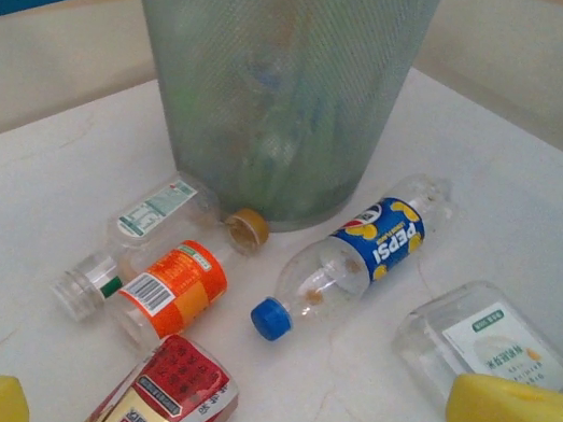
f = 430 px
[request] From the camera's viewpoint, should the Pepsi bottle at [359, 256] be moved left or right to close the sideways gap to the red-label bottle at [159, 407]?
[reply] left
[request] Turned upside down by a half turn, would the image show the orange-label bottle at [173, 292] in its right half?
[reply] yes
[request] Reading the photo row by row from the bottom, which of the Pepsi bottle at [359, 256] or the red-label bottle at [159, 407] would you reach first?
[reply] the red-label bottle
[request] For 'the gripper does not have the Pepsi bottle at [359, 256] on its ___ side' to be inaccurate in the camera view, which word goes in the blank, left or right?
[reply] right
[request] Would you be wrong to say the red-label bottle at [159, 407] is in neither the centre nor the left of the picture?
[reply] yes
